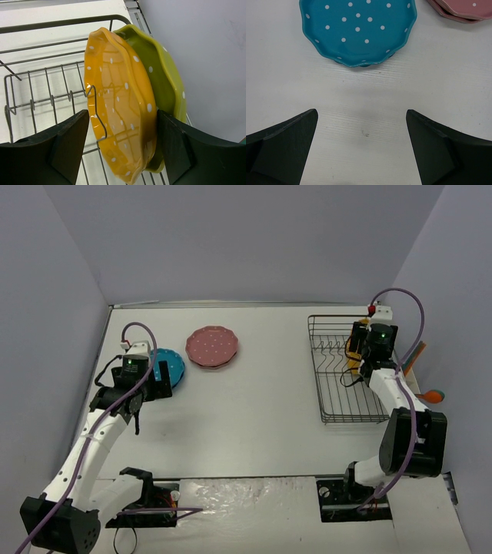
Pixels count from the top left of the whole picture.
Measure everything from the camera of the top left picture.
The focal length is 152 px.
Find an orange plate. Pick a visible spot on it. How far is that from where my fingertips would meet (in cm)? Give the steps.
Where the fingertips would meet: at (121, 113), depth ~ 14.9 cm
Orange plate: at (119, 104), depth ~ 17.7 cm
Ahead = object depth - fingertip depth = 17.7 - 14.9 = 2.8 cm
Right of the fingertips ~ -0.3 cm
Down from the fingertips ~ -0.6 cm
Distance = sqrt(ahead**2 + right**2 + down**2) = sqrt(2.8**2 + (-0.3)**2 + (-0.6)**2) = 2.9 cm
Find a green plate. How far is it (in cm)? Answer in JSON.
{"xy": [165, 77], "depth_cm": 13.7}
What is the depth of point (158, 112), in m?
0.137
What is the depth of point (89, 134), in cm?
28.3
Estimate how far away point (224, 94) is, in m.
0.273
